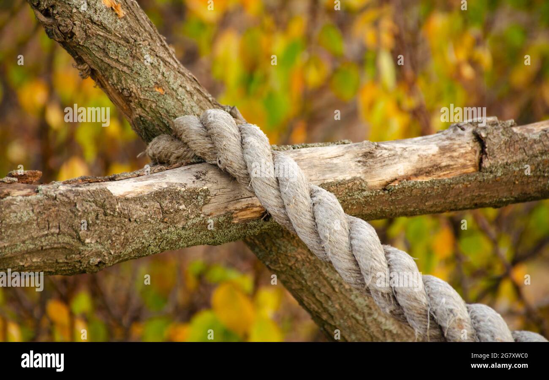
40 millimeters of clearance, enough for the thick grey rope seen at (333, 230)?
Yes.
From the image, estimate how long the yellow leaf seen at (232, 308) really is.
It's 42 millimeters long.
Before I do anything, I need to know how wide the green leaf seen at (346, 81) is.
Approximately 27 millimeters.
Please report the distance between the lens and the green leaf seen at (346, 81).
683 millimeters from the camera.
